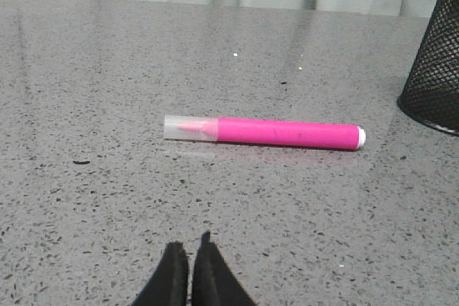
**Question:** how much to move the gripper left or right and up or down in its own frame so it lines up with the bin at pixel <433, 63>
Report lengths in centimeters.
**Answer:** right 17.3 centimeters, then up 3.0 centimeters

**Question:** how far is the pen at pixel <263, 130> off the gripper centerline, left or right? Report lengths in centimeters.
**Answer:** right 4.8 centimeters

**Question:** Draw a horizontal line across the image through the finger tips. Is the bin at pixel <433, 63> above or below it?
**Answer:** above

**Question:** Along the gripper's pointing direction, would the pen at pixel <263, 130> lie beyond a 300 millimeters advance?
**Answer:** nope

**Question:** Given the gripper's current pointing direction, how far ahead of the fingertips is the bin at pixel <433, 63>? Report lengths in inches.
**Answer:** 7.8 inches

